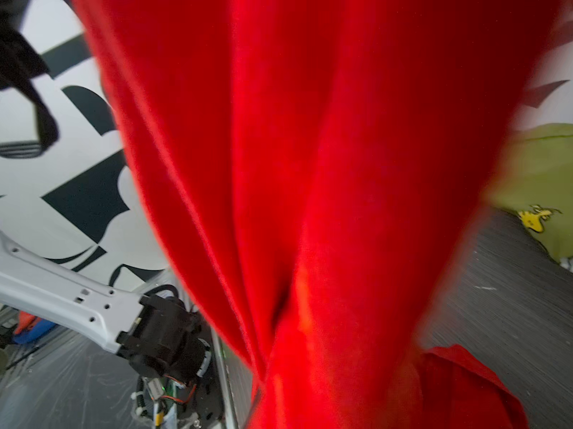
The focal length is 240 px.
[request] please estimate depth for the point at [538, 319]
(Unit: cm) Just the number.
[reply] 27.1
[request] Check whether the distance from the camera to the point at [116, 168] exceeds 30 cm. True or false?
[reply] True
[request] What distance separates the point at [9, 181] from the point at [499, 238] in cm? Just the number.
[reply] 85.6
